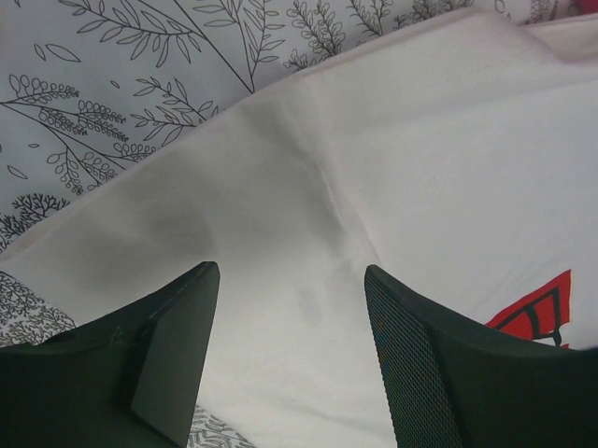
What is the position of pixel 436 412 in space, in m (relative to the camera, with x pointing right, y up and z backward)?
(0.030, -0.038, -0.074)

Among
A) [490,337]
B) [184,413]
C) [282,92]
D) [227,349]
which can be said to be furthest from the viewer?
[227,349]

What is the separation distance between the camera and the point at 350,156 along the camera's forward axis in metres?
0.162

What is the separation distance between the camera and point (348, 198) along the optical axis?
0.566ft

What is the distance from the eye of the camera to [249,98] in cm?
13.4

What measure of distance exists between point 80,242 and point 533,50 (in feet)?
0.670

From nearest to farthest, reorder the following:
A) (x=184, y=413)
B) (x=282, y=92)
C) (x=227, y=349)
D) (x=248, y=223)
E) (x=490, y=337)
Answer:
(x=490, y=337), (x=184, y=413), (x=282, y=92), (x=248, y=223), (x=227, y=349)

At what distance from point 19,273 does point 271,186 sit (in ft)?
0.327

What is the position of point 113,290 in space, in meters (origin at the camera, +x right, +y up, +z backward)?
(-0.073, -0.026, -0.149)

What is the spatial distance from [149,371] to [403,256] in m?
0.155

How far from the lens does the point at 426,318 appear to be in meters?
0.088

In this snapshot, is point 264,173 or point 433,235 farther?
point 433,235

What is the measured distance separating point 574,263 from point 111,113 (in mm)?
307

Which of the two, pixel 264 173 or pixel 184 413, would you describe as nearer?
pixel 184 413

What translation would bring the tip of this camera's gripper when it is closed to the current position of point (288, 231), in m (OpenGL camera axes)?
(0.000, 0.016, -0.020)

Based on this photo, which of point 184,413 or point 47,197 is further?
point 47,197

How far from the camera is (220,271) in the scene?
16.7 cm

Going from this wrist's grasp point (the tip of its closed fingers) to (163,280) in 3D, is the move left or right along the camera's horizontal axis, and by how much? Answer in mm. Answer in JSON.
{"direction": "left", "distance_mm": 54}

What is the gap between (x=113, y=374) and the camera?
6.5cm

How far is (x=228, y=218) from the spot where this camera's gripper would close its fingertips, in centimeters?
3.4

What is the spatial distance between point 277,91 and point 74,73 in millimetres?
66

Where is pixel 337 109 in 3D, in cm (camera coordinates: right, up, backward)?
(1.8, 4.6, -14.4)

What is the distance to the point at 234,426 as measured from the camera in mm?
229

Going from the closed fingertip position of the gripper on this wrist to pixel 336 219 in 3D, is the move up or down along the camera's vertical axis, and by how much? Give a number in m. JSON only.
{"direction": "up", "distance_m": 0.022}

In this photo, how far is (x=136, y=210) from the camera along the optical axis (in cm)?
14.1

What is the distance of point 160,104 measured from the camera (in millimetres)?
129

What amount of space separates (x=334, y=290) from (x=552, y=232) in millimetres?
154
